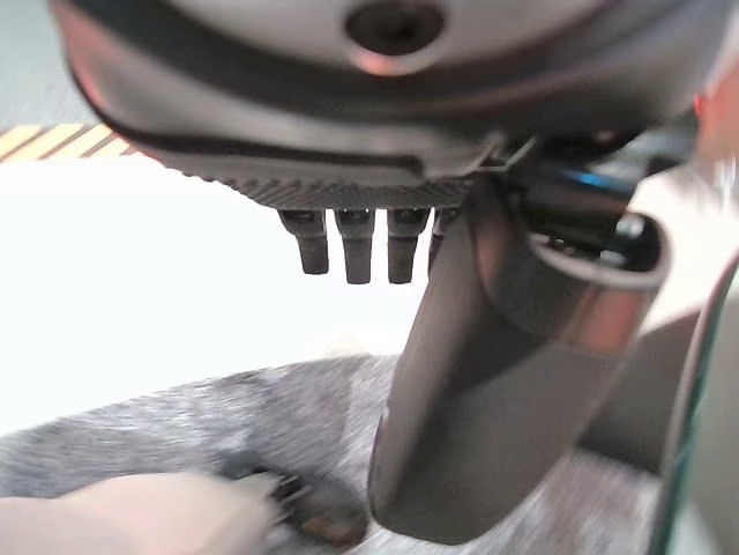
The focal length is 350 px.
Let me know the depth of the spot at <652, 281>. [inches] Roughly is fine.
2
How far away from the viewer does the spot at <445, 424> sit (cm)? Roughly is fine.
7
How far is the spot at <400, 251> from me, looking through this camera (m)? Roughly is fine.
0.17
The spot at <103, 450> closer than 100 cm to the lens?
Yes
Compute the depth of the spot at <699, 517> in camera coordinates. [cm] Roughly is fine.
15
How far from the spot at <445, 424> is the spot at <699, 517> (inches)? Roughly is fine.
6
